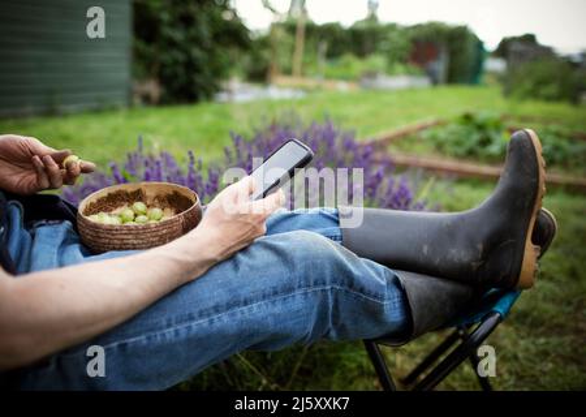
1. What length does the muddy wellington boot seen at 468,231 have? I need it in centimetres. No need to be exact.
34
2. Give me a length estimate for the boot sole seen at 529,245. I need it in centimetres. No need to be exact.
27
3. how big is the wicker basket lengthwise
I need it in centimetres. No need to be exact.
20
